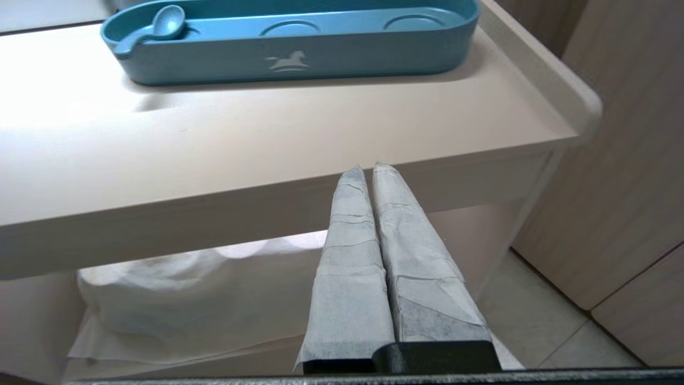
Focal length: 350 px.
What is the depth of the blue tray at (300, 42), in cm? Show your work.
Physical span ≈ 37.4 cm
Edge pixels: (106, 42), (469, 42)
Span in pixels = 469 - 106 = 363 px
Depth = focal length * physical span / span in pixels = 350 * 37.4 / 363 = 36.1 cm
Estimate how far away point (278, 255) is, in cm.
58.2
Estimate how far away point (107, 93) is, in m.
0.385
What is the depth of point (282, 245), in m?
0.581
